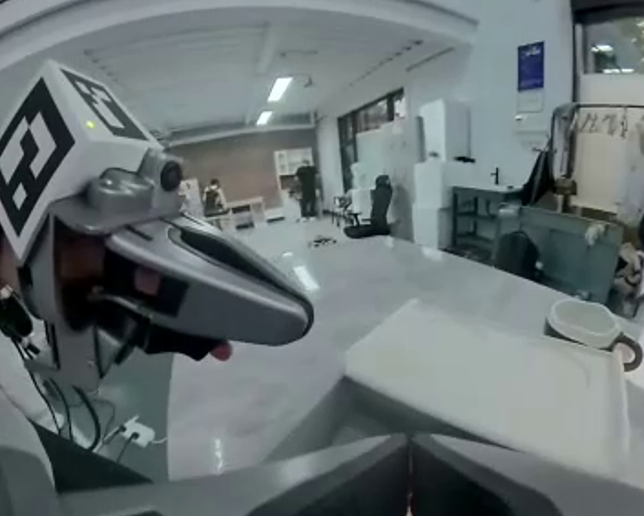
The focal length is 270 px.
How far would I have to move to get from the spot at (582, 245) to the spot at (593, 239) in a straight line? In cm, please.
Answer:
15.5 centimetres
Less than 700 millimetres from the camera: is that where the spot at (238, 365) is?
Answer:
yes
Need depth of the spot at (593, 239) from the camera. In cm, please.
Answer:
125.2 centimetres
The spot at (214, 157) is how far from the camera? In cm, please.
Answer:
579.6 centimetres
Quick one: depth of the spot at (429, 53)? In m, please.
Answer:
2.980 metres
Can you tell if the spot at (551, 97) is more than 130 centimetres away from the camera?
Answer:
yes
